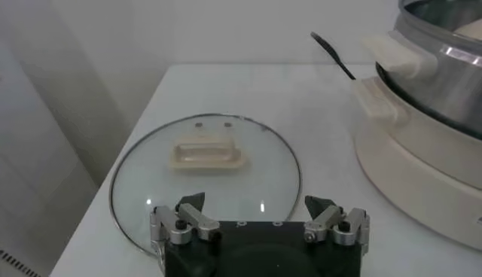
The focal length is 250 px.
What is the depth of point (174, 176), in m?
0.366
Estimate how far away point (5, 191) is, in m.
0.489
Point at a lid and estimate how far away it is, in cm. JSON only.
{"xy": [220, 155], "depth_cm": 35.3}
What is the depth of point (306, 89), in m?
0.552
